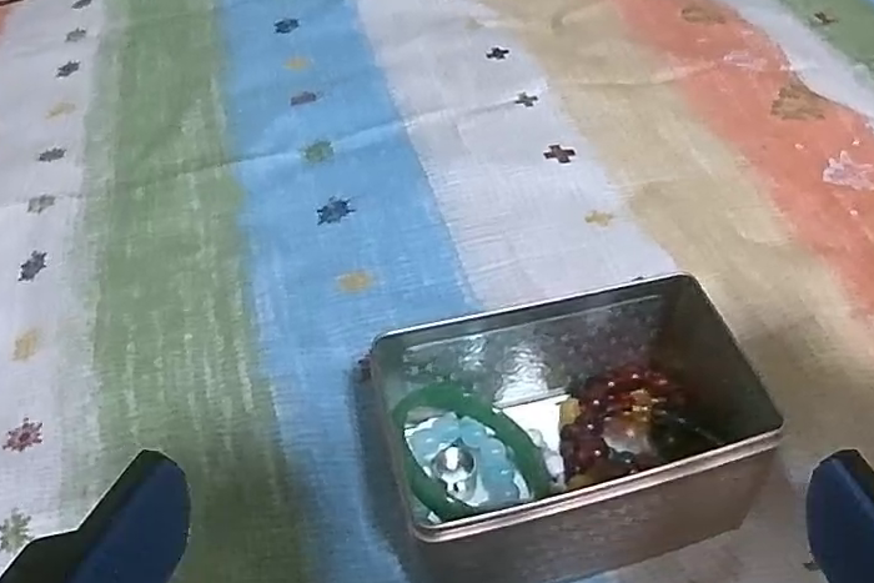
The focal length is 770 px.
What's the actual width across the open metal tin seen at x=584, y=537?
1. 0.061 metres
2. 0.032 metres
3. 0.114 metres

3

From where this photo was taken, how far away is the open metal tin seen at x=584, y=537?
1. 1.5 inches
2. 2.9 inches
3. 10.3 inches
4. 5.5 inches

3

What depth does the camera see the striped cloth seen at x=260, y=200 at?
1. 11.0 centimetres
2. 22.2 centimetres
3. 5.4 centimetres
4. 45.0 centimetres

4

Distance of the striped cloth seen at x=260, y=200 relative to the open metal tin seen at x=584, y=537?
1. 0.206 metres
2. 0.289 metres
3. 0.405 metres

2

